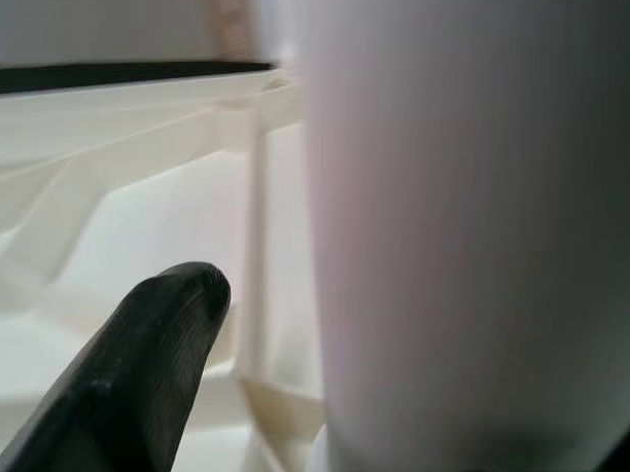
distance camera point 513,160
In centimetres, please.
approx. 4.4 centimetres
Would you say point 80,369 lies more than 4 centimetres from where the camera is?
yep
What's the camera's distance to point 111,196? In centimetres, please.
approx. 29.8 centimetres
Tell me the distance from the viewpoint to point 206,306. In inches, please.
approx. 3.3 inches
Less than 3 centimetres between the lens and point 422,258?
nope
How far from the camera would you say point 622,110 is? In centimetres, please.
approx. 4.0 centimetres
